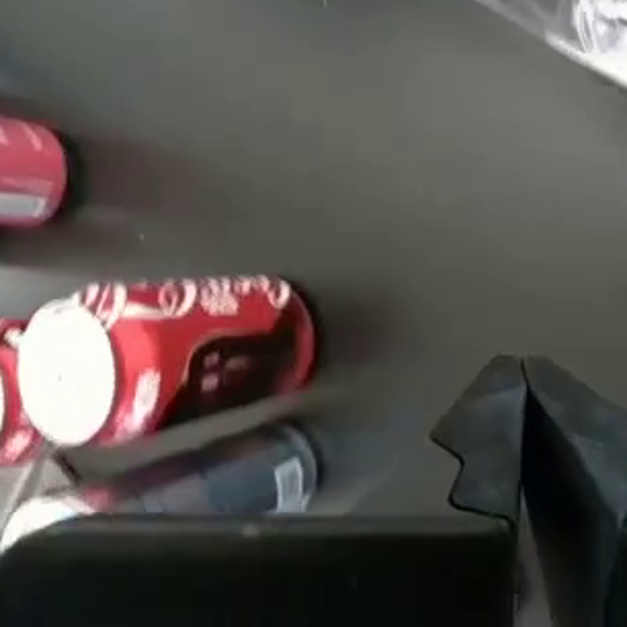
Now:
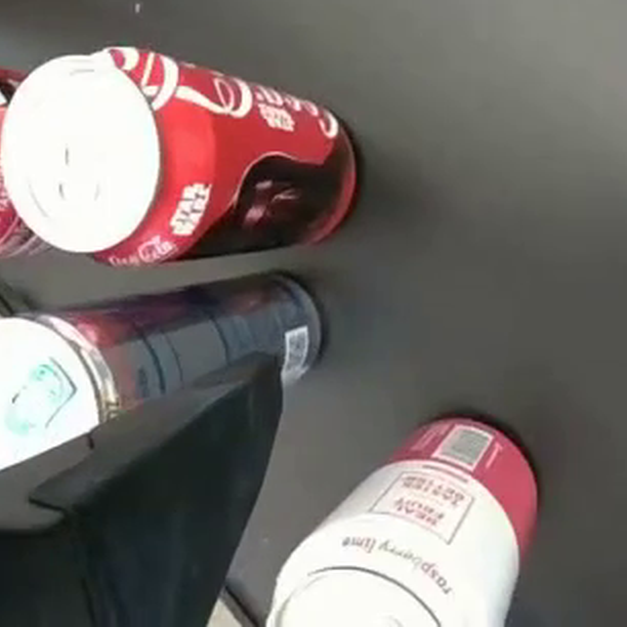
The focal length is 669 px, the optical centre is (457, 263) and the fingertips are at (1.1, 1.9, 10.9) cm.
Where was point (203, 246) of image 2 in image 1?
[171, 418]
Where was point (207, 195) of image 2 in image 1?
[158, 381]
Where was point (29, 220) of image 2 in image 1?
[41, 428]
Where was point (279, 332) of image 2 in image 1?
[268, 471]
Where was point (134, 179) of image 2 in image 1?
[100, 382]
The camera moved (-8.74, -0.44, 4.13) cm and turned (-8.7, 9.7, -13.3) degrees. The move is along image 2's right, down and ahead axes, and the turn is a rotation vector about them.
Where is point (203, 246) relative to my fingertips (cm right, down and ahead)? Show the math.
Match in image 1: (171, 418)
Lens distortion: small
Corrected for the turn = (171, 418) rotated by (8.7, -9.7, 13.3) degrees = (13, 236)
Disparity in x = 13 − 203 = -190 px
Pixels from centre = 13 − 457 = -444 px
Depth = (focal length × move right − pixels from centre × move ahead) / disparity = (669 × (-8.74) − (-444) × 4.13) / (-190) = (-5847.06 − (-1833.72)) / (-190) = -4013.34 / (-190) = 21.1 cm
Right of the camera = (x − centre x) × depth / focal length = (203 − 457) × 21.1 / 669 = -8.0 cm
Down from the camera = (y − centre y) × depth / focal length = (246 − 263) × 21.1 / 669 = -0.5 cm
Offset = (right, down, depth) − fingertips = (-8.0, -0.5, 21.1) − (1.1, 1.9, 10.9) = (-9.1, -2.4, 10.2) cm
Between the fingers? no
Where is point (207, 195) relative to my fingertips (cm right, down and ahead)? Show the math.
Match in image 1: (158, 381)
Lens distortion: small
Corrected for the turn = (158, 381) rotated by (8.7, -9.7, 13.3) degrees = (4, 193)
Disparity in x = 4 − 207 = -203 px
Pixels from centre = 4 − 457 = -453 px
Depth = (focal length × move right − pixels from centre × move ahead) / disparity = (669 × (-8.74) − (-453) × 4.13) / (-203) = (-5847.06 − (-1870.89)) / (-203) = -3976.17 / (-203) = 19.6 cm
Right of the camera = (x − centre x) × depth / focal length = (207 − 457) × 19.6 / 669 = -7.3 cm
Down from the camera = (y − centre y) × depth / focal length = (195 − 263) × 19.6 / 669 = -2.0 cm
Offset = (right, down, depth) − fingertips = (-7.3, -2.0, 19.6) − (1.1, 1.9, 10.9) = (-8.4, -3.9, 8.7) cm
Between the fingers? no
